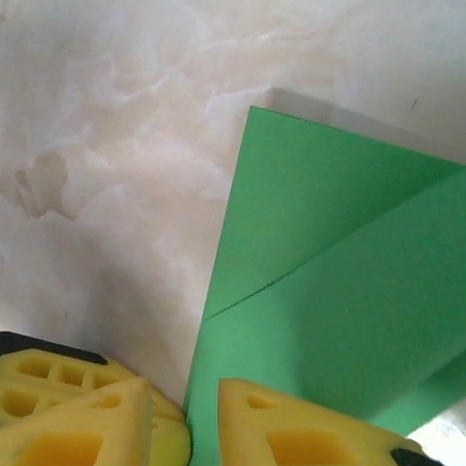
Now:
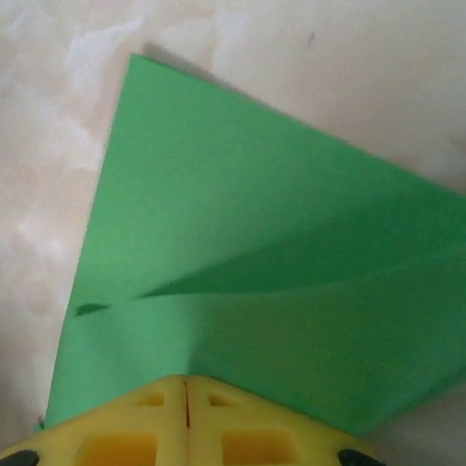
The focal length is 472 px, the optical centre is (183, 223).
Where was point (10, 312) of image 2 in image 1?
[140, 316]
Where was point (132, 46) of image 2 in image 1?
[261, 103]
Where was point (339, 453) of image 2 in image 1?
on the gripper
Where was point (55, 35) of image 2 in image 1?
[193, 94]
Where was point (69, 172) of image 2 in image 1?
[202, 201]
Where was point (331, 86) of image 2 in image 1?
[430, 137]
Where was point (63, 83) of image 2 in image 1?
[200, 131]
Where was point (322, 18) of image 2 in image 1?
[422, 88]
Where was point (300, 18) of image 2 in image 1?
[404, 87]
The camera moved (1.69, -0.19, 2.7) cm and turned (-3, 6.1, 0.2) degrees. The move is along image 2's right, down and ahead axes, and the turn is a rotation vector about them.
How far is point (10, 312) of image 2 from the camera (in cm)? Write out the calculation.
In image 1: (140, 316)
Lens distortion: small
Without the rotation = (140, 316) rotated by (3, -6.1, -0.2) degrees = (90, 292)
Disparity in x = 90 - 10 = 80 px
Pixels from centre = 90 - 183 = -93 px
Depth = (focal length · move right - pixels from centre · move ahead) / disparity = (472 · 1.69 - (-93) · 2.7) / 80 = (797.68 - (-251.1)) / 80 = 1048.78 / 80 = 13.1 cm
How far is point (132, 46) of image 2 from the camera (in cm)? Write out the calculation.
In image 1: (261, 103)
Lens distortion: small
Without the rotation = (261, 103) rotated by (3, -6.1, -0.2) degrees = (210, 78)
Disparity in x = 210 - 132 = 78 px
Pixels from centre = 210 - 183 = 27 px
Depth = (focal length · move right - pixels from centre · move ahead) / disparity = (472 · 1.69 - 27 · 2.7) / 78 = (797.68 - 72.9) / 78 = 724.78 / 78 = 9.3 cm
